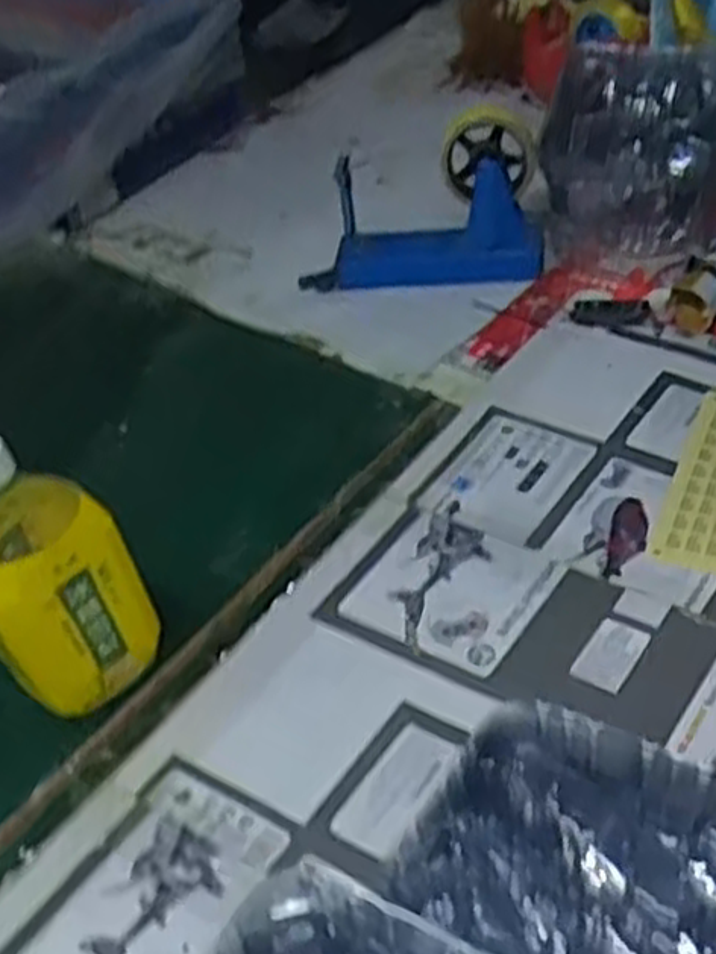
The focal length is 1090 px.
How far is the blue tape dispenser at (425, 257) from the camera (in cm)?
104.7
